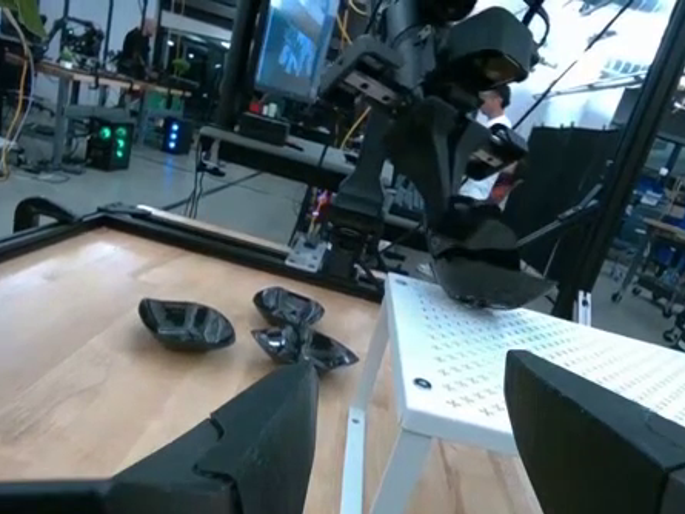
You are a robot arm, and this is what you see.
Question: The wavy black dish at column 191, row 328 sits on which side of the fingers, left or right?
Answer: left

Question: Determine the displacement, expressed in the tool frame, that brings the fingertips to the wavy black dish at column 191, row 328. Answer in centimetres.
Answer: left 17.2 centimetres; down 14.6 centimetres; forward 33.0 centimetres

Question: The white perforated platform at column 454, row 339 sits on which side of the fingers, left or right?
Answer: right

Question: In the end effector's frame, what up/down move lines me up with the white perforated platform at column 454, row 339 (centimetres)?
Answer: down 8.5 centimetres

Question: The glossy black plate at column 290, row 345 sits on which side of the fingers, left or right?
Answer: left

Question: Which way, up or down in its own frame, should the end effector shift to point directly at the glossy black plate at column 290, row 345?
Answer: down

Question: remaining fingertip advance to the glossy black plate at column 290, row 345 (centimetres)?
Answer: 35.0 centimetres

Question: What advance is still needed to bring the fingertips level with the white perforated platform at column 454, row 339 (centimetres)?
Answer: 18.6 centimetres

